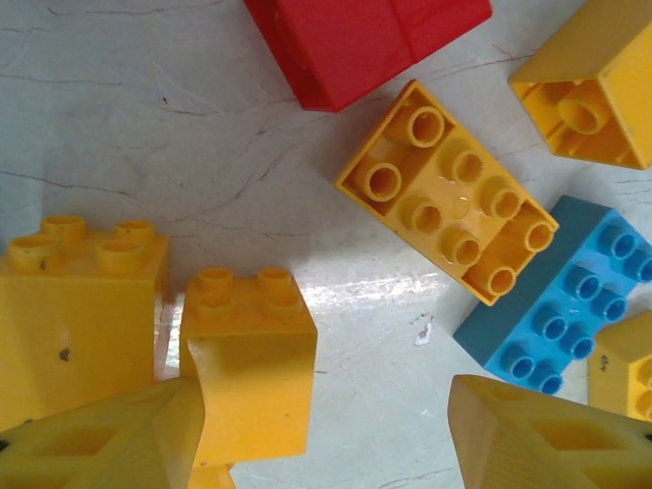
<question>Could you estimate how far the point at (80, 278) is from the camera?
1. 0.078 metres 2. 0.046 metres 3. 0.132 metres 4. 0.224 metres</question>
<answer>1</answer>
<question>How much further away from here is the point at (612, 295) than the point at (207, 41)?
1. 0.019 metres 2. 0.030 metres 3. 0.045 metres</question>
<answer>2</answer>
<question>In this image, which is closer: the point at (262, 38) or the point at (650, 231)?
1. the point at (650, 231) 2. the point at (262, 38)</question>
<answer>2</answer>
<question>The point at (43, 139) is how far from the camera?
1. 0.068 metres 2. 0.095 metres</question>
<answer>2</answer>
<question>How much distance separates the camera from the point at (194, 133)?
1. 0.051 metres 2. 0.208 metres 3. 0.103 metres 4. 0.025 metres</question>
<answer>3</answer>
